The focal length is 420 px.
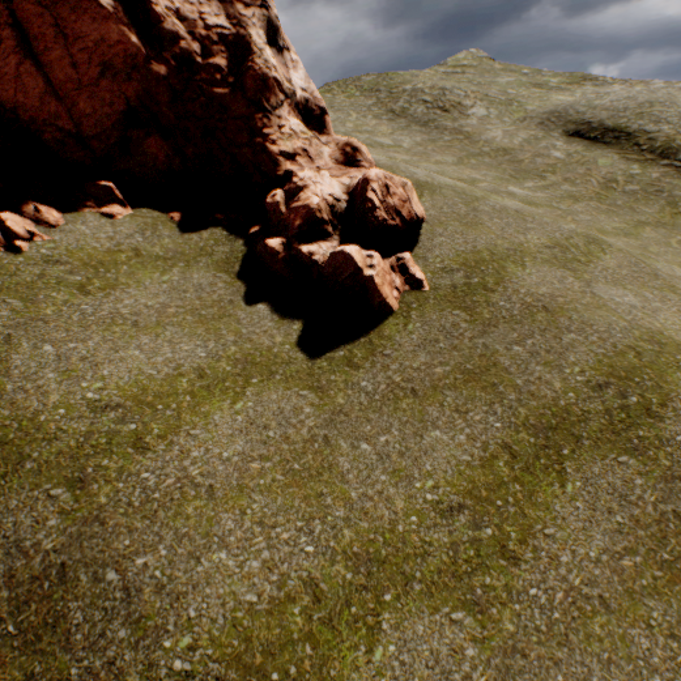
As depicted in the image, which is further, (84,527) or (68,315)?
(68,315)

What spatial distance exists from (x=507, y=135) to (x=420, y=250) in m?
21.8

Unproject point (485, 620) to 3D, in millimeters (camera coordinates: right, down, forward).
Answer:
(1496, 2860, 4300)

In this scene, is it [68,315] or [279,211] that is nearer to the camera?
[68,315]

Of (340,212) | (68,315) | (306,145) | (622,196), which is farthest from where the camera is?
(622,196)

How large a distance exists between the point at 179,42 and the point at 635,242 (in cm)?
1614

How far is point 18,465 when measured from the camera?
4831 mm

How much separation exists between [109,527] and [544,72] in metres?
59.6

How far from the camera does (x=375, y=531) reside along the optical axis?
4811 millimetres

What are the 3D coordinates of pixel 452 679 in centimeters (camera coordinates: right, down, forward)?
(106, 317, 397)

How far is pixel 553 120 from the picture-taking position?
26.2m

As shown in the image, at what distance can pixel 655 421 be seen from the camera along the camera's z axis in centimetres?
566

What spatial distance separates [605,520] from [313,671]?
3.69 metres

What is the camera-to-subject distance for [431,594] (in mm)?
4429

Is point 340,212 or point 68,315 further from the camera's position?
point 340,212

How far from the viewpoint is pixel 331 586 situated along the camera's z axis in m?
4.40

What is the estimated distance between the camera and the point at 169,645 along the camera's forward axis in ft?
13.0

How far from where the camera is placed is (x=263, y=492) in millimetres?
4952

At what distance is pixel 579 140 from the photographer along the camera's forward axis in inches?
939

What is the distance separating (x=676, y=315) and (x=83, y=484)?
33.6 feet

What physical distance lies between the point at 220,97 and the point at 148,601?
9.12 metres

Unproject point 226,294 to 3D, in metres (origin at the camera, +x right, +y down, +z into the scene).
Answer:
(-1.99, -0.82, 7.43)

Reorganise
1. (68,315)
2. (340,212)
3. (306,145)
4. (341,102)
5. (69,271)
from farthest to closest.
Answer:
1. (341,102)
2. (306,145)
3. (340,212)
4. (69,271)
5. (68,315)
